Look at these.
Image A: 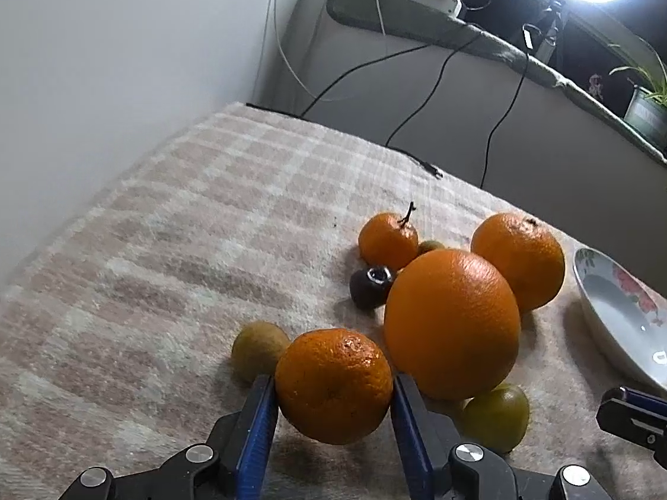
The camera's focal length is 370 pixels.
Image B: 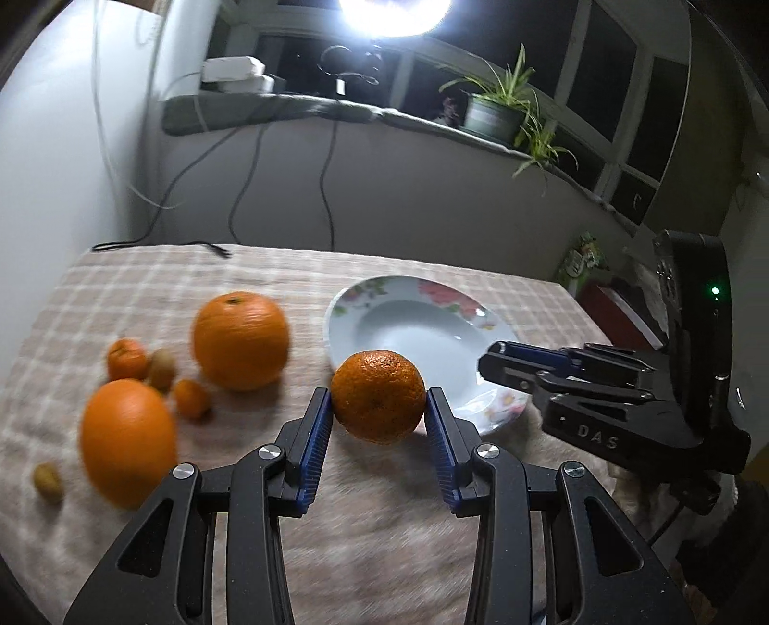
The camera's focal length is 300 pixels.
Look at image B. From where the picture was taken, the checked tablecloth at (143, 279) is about 25 cm away.
